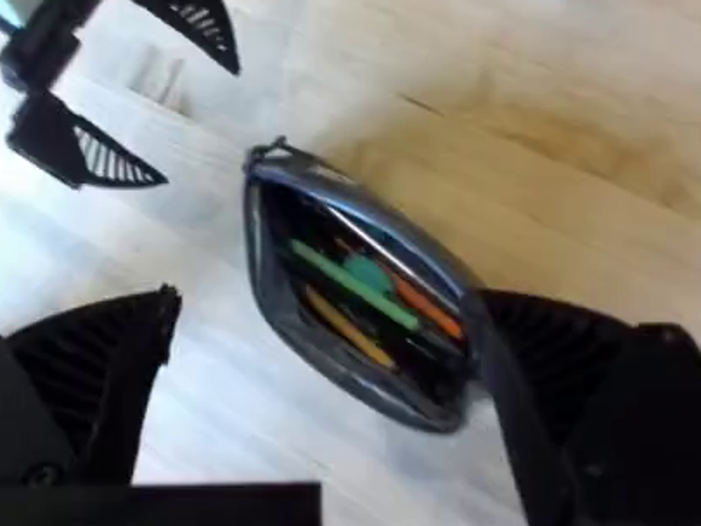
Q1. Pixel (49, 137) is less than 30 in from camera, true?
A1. yes

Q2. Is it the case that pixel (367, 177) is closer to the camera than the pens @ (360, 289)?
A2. no

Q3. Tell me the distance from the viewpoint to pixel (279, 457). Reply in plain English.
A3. The camera sees pixel (279, 457) at a depth of 18.7 in.

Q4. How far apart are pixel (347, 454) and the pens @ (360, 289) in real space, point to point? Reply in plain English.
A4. Measured in 3D, the distance from pixel (347, 454) to the pens @ (360, 289) is 5.0 in.

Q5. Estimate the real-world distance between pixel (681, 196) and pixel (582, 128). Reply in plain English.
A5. Taking depth into account, pixel (681, 196) and pixel (582, 128) are 3.1 in apart.

